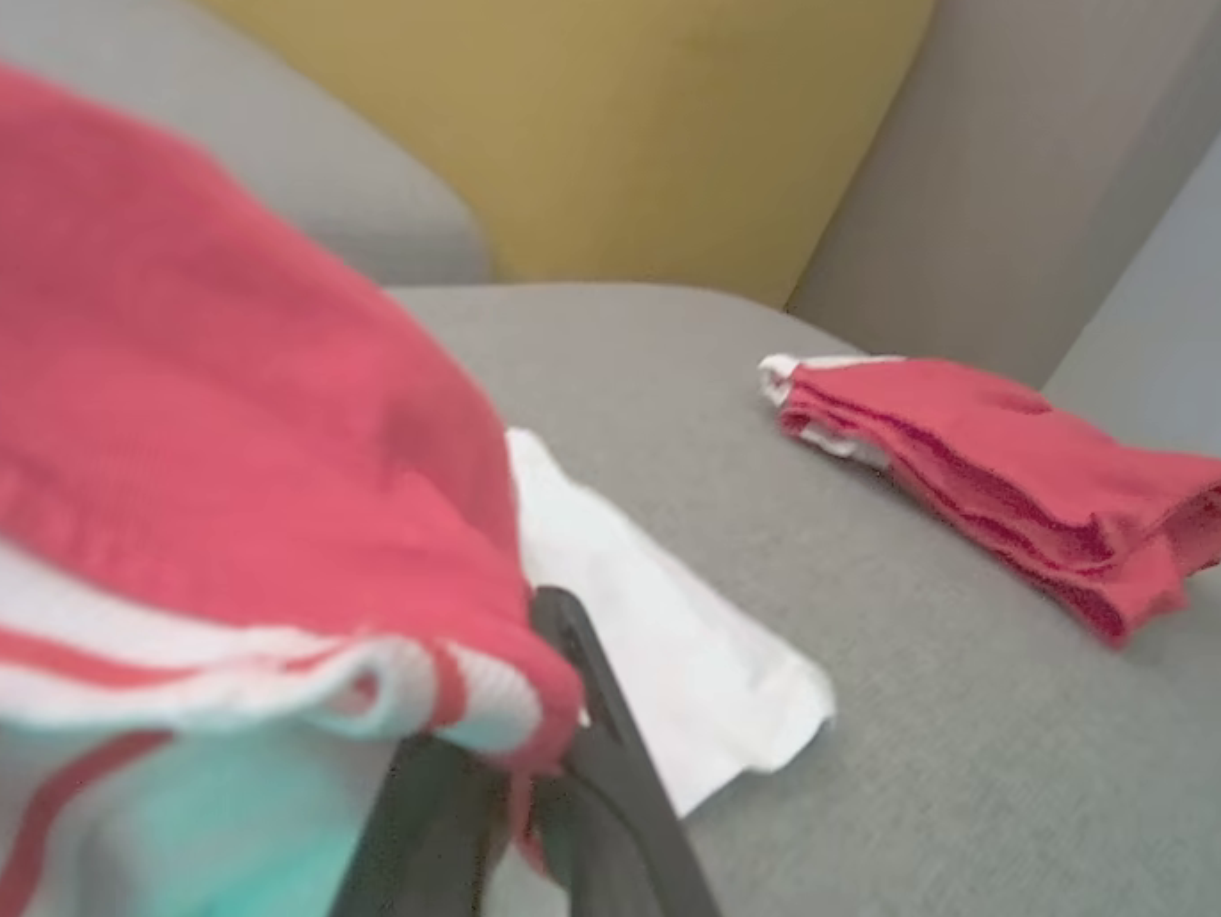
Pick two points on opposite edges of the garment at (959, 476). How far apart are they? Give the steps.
True size ≈ 17.5 cm
Edge pixels: (778, 411), (1207, 565)
Size in pixels = √((1207 - 778)² + (565 - 411)²) = 456 px
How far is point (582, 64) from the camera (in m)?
0.587
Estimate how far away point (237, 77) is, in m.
0.621
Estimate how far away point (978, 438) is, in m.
0.312
